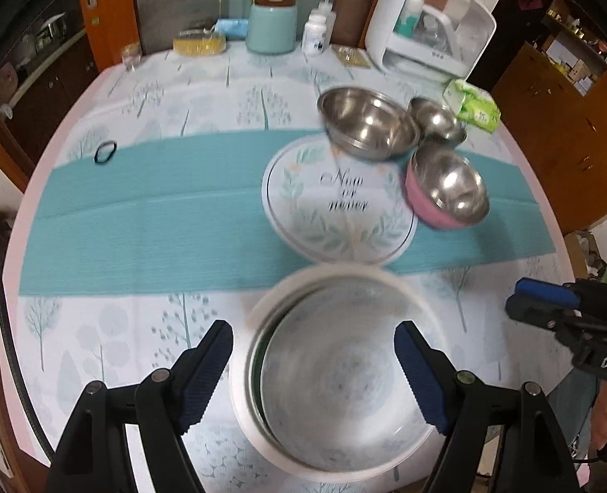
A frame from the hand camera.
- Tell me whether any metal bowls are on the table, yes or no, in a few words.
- Yes, there are.
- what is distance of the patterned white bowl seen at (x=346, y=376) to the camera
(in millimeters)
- roughly 211mm
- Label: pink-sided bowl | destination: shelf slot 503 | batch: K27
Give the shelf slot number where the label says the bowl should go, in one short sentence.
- The bowl should go in shelf slot 503.
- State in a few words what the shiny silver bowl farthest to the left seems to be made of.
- Stainless steel
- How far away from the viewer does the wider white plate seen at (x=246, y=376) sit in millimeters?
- roughly 197mm
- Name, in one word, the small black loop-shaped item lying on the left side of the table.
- Hairband
